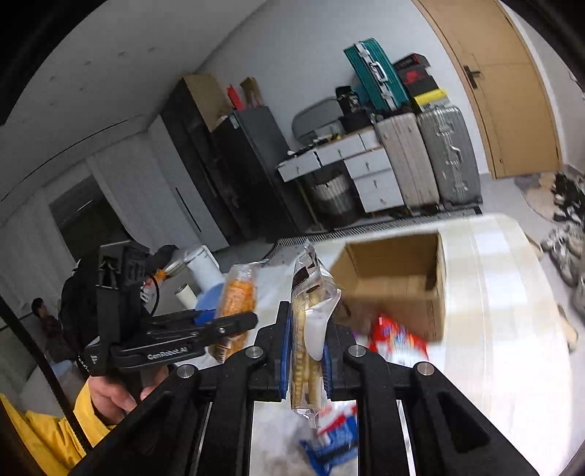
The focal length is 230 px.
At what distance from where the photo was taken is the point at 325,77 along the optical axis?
1676mm

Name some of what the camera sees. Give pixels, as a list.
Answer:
- open cardboard box (402, 289)
- bread packet (238, 297)

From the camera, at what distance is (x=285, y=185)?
7.164 feet

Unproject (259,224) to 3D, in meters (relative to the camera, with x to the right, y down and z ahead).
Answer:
(-0.508, -0.337, 2.582)

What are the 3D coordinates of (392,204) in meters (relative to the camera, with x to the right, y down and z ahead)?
(0.740, -0.401, 1.707)

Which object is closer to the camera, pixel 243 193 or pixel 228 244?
pixel 243 193

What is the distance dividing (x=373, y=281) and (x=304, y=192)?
1.80 metres

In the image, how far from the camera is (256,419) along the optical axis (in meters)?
0.29

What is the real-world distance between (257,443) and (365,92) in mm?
1991

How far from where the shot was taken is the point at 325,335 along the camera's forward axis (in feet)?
0.29

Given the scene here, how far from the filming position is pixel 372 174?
5.373 feet

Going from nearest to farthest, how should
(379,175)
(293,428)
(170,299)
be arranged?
(293,428)
(170,299)
(379,175)

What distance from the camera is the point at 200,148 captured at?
7.648 ft

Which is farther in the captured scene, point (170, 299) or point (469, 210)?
point (469, 210)

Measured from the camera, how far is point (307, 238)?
2.19m

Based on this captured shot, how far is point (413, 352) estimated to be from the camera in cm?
23.3

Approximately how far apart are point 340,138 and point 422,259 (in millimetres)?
1558

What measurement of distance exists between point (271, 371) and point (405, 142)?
1.71 m
